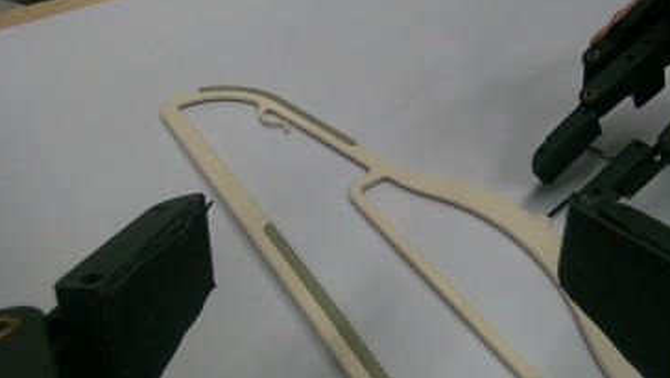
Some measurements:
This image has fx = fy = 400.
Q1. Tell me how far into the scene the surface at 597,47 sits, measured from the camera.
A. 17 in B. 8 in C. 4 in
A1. B

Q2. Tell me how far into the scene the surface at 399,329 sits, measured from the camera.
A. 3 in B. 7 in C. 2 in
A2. B

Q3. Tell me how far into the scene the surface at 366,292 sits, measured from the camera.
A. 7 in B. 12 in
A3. A

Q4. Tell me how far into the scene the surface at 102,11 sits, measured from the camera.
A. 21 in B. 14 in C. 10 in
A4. B

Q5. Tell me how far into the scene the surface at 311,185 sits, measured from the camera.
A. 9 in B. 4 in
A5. A

